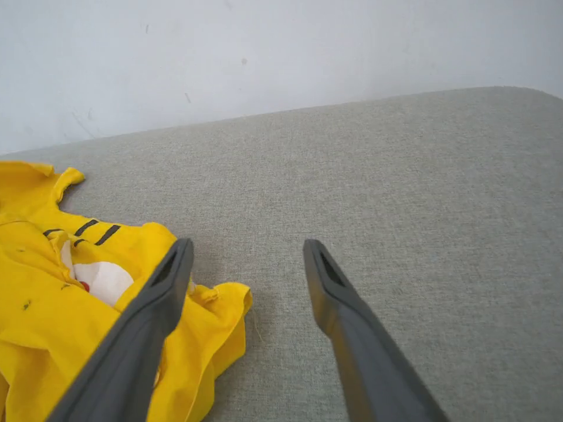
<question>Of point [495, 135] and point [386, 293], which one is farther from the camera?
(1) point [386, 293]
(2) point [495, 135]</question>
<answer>(2) point [495, 135]</answer>
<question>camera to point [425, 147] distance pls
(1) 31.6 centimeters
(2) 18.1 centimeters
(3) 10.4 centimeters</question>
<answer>(1) 31.6 centimeters</answer>
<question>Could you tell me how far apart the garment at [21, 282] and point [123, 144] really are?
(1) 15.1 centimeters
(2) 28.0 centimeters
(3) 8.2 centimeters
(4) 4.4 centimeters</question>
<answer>(2) 28.0 centimeters</answer>
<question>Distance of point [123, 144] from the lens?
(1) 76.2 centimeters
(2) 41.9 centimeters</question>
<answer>(2) 41.9 centimeters</answer>
